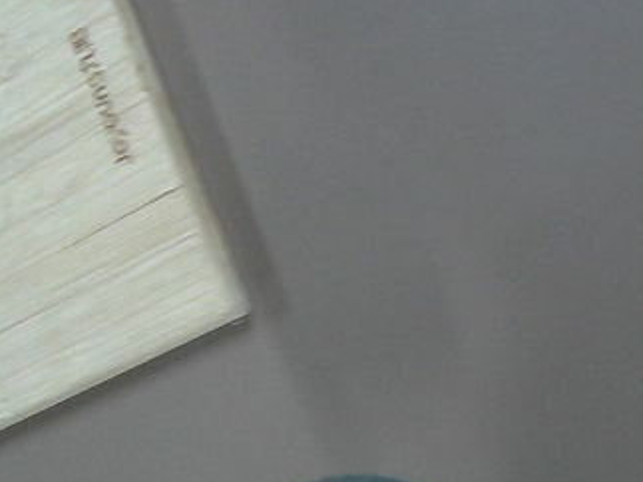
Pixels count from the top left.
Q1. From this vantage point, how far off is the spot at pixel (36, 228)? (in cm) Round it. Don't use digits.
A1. Forty-seven centimetres.

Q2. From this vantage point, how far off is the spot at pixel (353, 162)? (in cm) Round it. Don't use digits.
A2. Forty-two centimetres.

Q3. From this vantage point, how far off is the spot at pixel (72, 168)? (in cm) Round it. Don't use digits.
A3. Forty-six centimetres.

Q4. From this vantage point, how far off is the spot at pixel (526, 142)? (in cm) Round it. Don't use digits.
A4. Thirty-eight centimetres.

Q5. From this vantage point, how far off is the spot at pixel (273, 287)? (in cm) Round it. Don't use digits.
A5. Forty-three centimetres.

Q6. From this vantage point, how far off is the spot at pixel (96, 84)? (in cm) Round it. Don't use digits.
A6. Forty-six centimetres.

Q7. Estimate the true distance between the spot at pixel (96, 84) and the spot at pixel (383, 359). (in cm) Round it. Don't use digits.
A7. Nineteen centimetres.

